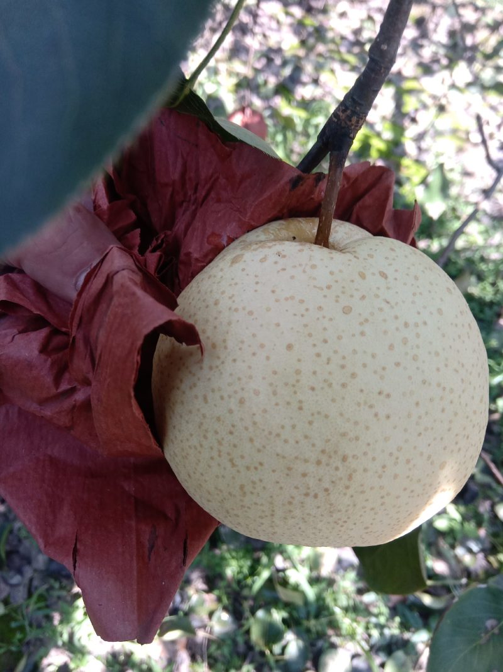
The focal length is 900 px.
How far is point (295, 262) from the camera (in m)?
0.241
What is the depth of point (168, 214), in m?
0.281
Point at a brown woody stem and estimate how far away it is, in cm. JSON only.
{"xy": [329, 199], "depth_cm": 24.7}
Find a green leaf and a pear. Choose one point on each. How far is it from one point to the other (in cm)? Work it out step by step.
Green leaf: at (212, 121), depth ~ 25.2 cm
Pear: at (321, 388), depth ~ 22.8 cm
Gap across the image ~ 7.9 cm
Depth gap = 25.2 - 22.8 = 2.4 cm
Straight-line distance = sqrt(gap across the image**2 + depth gap**2) = sqrt(7.9**2 + 2.4**2) = 8.3 cm
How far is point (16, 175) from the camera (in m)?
0.146
